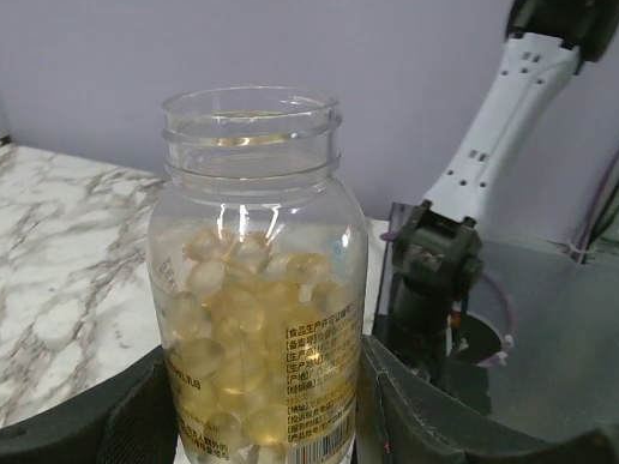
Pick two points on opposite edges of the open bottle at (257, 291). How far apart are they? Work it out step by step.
Physical span: about 4.9 cm
Opposite edges: (151, 291), (362, 291)
Span in pixels = 362 - 151 = 211 px
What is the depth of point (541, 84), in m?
0.44
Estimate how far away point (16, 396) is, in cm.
42.3
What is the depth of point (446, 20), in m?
0.63
